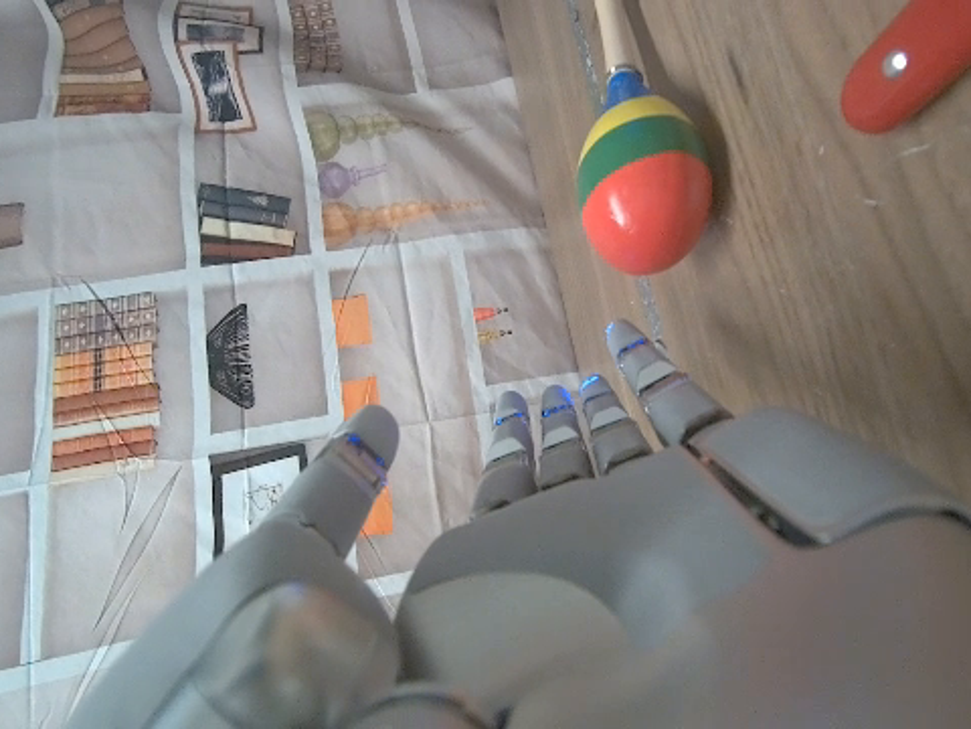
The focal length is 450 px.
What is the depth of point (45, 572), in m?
0.44
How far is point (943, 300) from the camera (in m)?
0.11
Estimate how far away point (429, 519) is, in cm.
48.2
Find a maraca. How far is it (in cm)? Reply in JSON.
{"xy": [642, 165], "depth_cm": 16.9}
